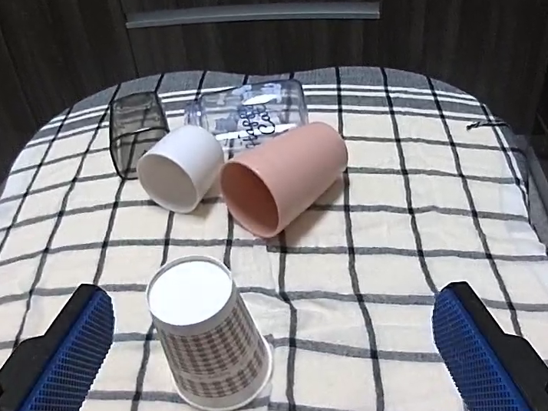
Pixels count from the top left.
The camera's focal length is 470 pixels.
**Does the paper cup at (220, 360) have to move farther from or closer to the camera to get to the pink cup at (280, 177)?
Options: closer | farther**
farther

**which direction does the white cup at (178, 170) need to be dragged to reach the pink cup at (280, 177), right or left?
Options: right | left**
right

**To reach where the white cup at (178, 170) sits, must the paper cup at (220, 360) move closer to the camera or farther from the camera?
Options: closer | farther**
farther

**To reach the pink cup at (280, 177), which vertical direction in the picture must the paper cup at (220, 360) travel?
Options: down | up**
up

**In terms of width, is the white cup at (178, 170) smaller than 20 cm?
Options: No | Yes**
Yes

**in the picture, is the paper cup at (220, 360) down or up relative to the white cup at (178, 170)?
Options: up | down**
down

**Hey, can you tell me if the pink cup at (280, 177) is wider than 9 cm?
Options: No | Yes**
No

